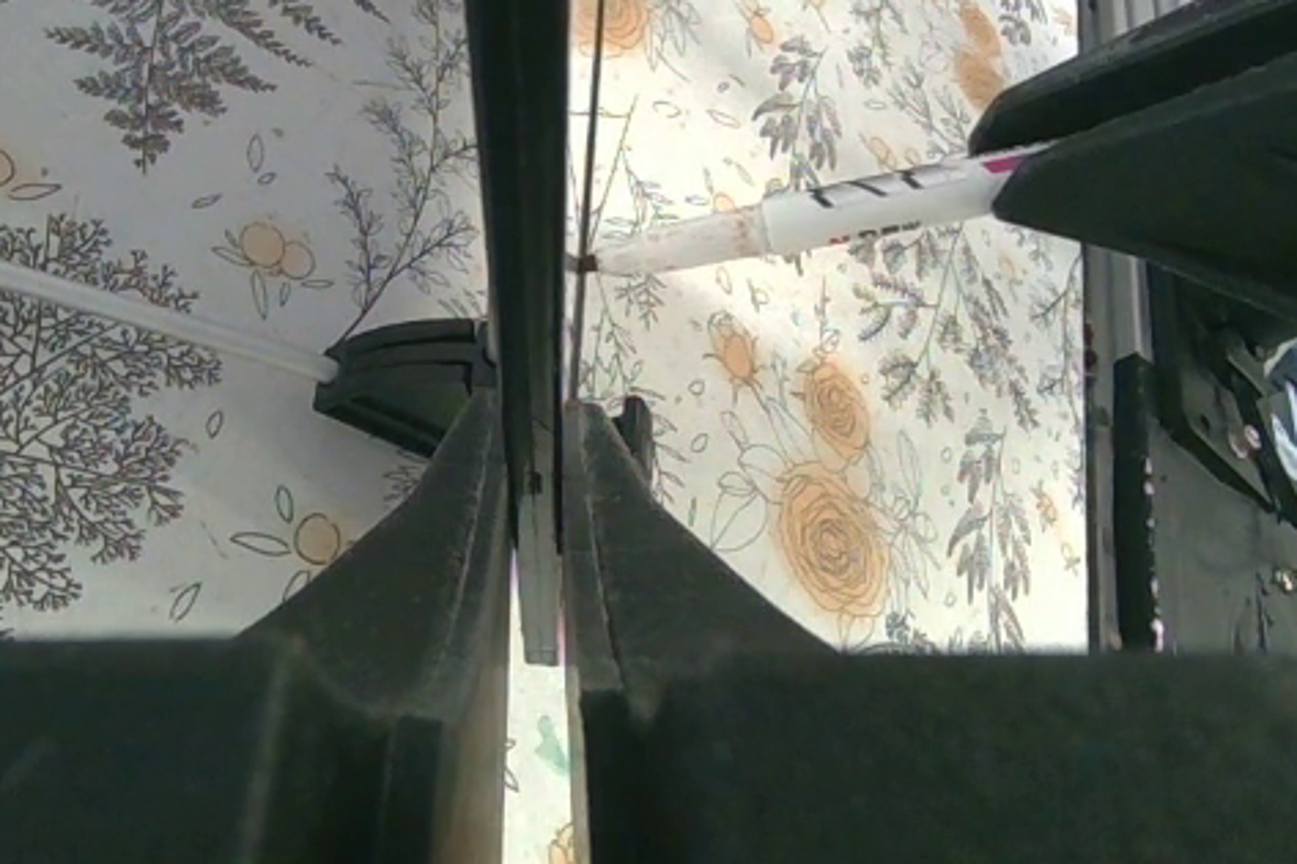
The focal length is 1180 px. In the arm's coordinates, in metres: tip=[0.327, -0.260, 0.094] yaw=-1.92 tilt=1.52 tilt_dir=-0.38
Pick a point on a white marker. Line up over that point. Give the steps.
White marker: pixel (936, 193)
Where the gripper would land: (268, 615)
Gap right in the image ≈ 0.060 m
Gap up in the image ≈ 0.051 m
Image right, in the arm's axes = (cos(yaw), sin(yaw)) = (cos(-1.92), sin(-1.92)) = (-0.342, -0.940)
Image up, in the arm's axes = (-sin(yaw), cos(yaw)) = (0.940, -0.342)
Move = gap right × image right + gap up × image up = 0.060 × (-0.342, -0.940) + 0.051 × (0.940, -0.342) = (0.027, -0.074) m
New position = tip + move = (0.327, -0.260) + (0.027, -0.074) = (0.354, -0.334) m
Length of the move = √(0.027² + (-0.074)²) = 0.079 m
Lined up before moving (within 0.02 m)? 0.079 ≥ 0.02, so no
